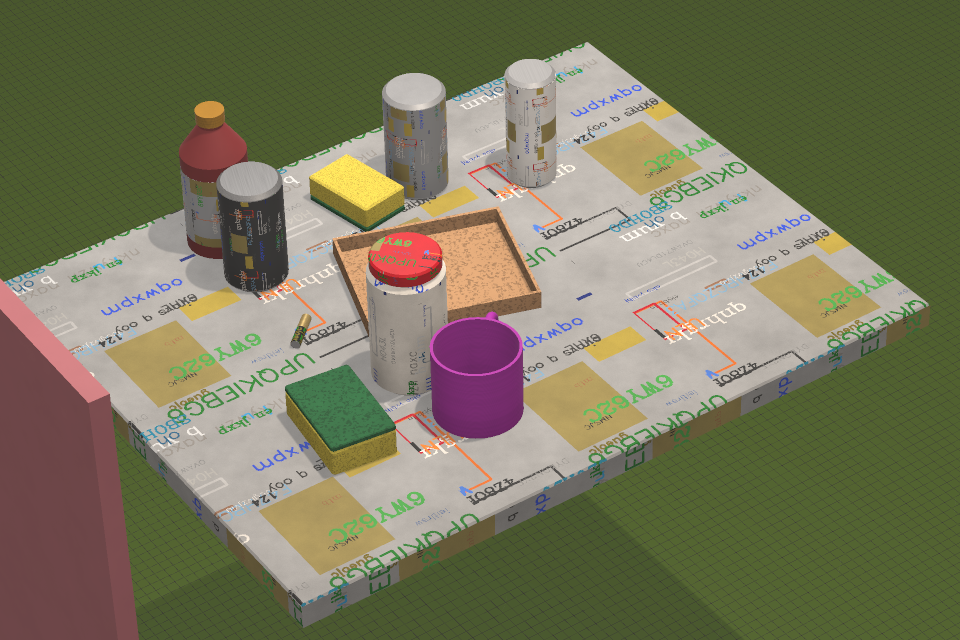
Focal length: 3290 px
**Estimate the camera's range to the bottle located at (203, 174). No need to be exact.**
3.3 m

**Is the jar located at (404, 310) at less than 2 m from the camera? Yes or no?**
no

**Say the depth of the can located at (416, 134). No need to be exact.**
3.4 m

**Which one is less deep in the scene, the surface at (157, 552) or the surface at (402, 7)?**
the surface at (157, 552)

